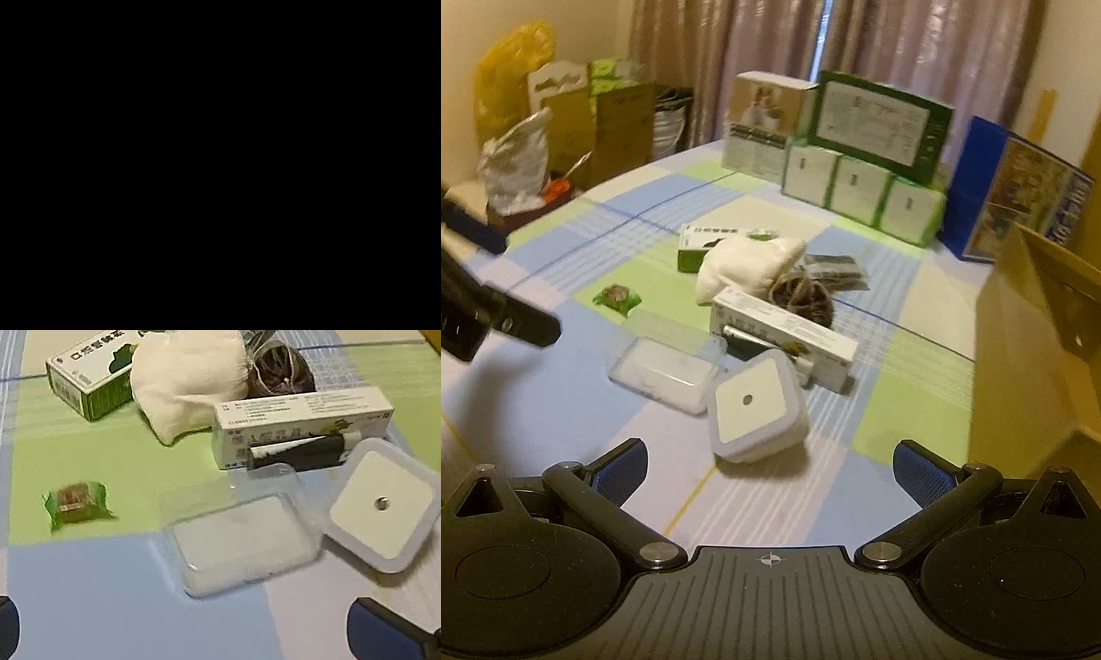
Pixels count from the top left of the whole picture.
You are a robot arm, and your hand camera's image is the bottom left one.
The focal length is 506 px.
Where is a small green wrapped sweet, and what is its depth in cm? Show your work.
Position in the image: (77, 505)
Opposite edges: (46, 510), (106, 498)
Size in pixels = √((106 - 46)² + (510 - 498)²) = 61 px
Actual size ≈ 3.8 cm
Depth = focal length · actual size / size in pixels = 506 · 3.8 / 61 = 31.5 cm
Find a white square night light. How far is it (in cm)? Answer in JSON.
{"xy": [383, 508], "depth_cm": 27.3}
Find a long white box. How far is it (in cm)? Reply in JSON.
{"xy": [303, 426], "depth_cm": 32.5}
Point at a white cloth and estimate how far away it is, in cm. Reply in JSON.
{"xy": [192, 371], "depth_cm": 34.4}
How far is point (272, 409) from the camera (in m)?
0.326
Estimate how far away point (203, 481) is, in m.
0.335
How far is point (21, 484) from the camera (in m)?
0.332
